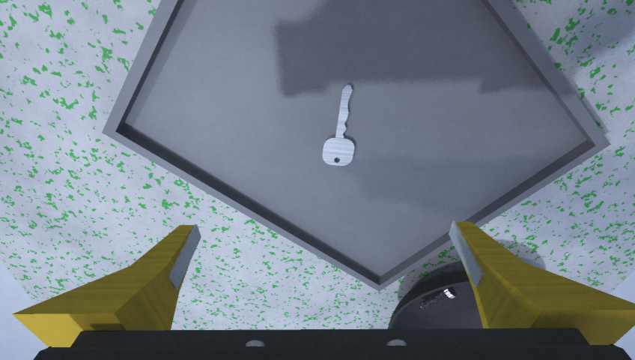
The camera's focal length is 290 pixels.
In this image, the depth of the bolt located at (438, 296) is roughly 27 cm.
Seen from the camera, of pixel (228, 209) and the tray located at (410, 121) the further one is pixel (228, 209).
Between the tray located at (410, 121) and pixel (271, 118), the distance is 9 cm.
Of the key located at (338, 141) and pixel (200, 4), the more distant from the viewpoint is the key located at (338, 141).
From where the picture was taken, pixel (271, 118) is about 18 cm away.
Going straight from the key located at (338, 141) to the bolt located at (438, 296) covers 18 cm.
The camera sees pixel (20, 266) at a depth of 27 cm.
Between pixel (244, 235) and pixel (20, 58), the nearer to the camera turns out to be pixel (20, 58).
